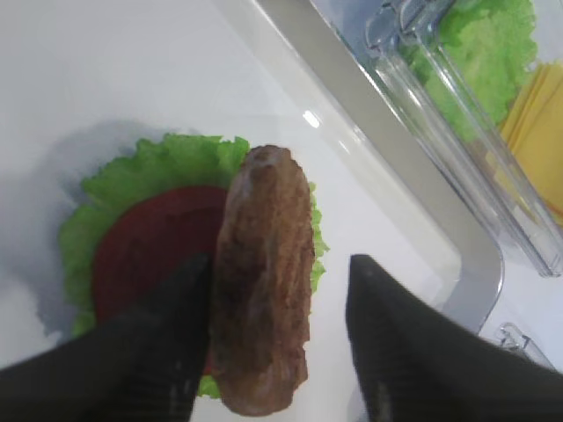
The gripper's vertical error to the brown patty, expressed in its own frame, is 1.4cm up.
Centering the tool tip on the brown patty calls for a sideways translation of 0.4cm left.
